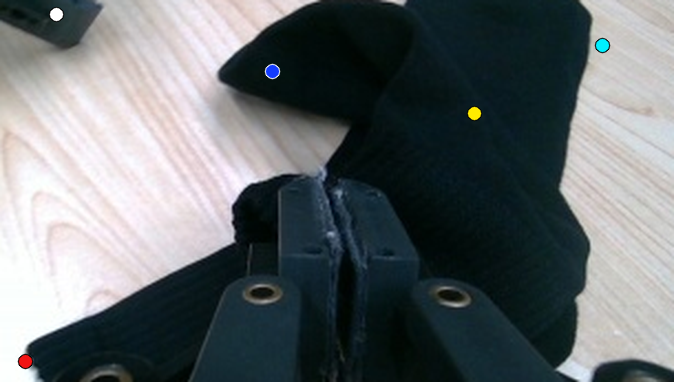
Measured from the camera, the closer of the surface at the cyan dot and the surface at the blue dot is the surface at the blue dot.
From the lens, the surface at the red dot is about 13.1cm away.
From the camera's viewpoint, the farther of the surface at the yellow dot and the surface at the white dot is the surface at the white dot.
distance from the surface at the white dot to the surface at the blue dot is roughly 8.6cm
